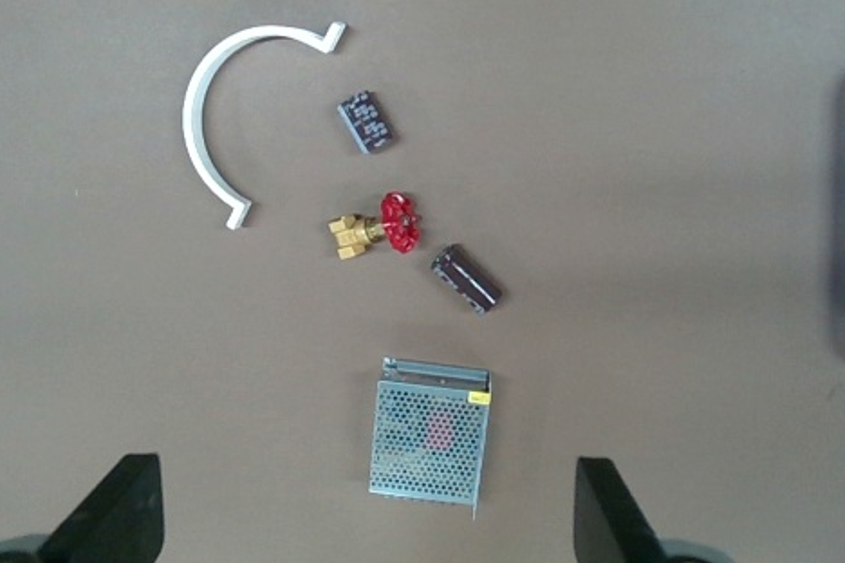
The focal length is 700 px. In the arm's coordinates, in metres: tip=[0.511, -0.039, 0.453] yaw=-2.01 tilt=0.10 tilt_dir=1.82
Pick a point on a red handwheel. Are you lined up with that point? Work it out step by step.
Red handwheel: pixel (399, 222)
Going straight down, the gripper lands at: (440, 223)
Offset right in the picture ≈ -0.032 m
Offset up in the picture ≈ 0.006 m
Picture right, in the arm's axes = (cos(yaw), sin(yaw)) = (cos(-2.01), sin(-2.01)) = (-0.425, -0.905)
Picture up, in the arm's axes = (-sin(yaw), cos(yaw)) = (0.905, -0.425)
Move = offset right * picture right + offset up * picture up = -0.032 * (-0.425, -0.905) + 0.006 * (0.905, -0.425) = (0.019, 0.026) m
Target = tip + move = (0.511, -0.039) + (0.019, 0.026) = (0.530, -0.013) m
Length of the move = sqrt(0.019^2 + 0.026^2) = 0.032 m
Lined up (within 0.02 m)? 0.032 >= 0.02, so no
